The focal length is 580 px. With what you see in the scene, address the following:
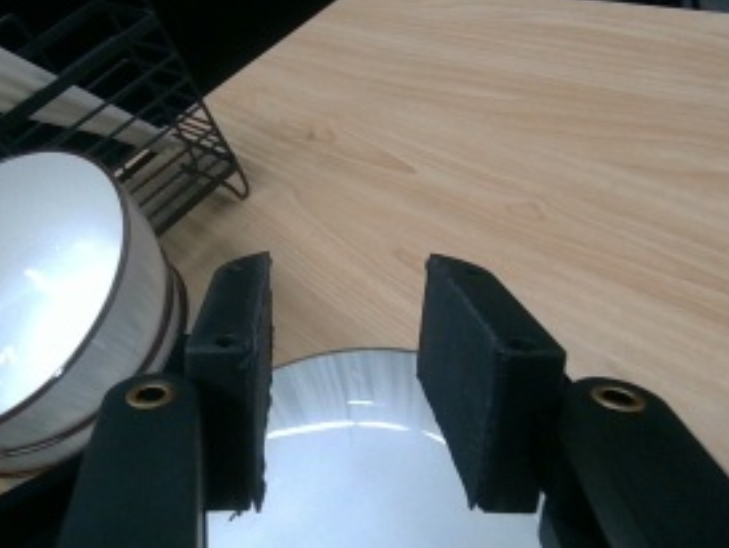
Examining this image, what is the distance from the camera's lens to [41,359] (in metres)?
0.174

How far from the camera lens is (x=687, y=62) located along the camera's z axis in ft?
1.167

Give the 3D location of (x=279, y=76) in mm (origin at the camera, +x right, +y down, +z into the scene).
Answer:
(-72, -165, 478)

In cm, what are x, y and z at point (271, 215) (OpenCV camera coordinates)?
(-5.9, -3.7, 36.1)

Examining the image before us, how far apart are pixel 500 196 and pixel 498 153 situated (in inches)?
1.42

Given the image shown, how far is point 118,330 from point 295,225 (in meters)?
0.178

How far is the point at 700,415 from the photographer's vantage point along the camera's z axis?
0.733ft

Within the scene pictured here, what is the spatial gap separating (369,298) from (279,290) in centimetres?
5.3

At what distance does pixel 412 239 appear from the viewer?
31.7 cm

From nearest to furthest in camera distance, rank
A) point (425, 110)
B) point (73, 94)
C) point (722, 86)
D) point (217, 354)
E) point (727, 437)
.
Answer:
point (217, 354) < point (727, 437) < point (73, 94) < point (722, 86) < point (425, 110)

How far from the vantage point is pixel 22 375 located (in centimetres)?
17.2

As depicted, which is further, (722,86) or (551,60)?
(551,60)

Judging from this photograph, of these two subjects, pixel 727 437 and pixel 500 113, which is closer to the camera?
pixel 727 437

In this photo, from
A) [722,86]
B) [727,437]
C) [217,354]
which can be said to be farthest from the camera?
[722,86]

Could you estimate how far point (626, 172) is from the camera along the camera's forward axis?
0.311 m

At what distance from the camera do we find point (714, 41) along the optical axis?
0.362 meters

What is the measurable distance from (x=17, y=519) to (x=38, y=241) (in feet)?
0.530

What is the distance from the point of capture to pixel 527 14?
437 mm

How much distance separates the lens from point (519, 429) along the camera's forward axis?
0.260 ft

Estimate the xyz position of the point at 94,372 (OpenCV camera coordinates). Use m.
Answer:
(-0.087, 0.032, 0.178)

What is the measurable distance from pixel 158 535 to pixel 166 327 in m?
0.175

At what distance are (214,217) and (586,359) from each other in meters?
0.236

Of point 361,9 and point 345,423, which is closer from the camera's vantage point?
point 345,423
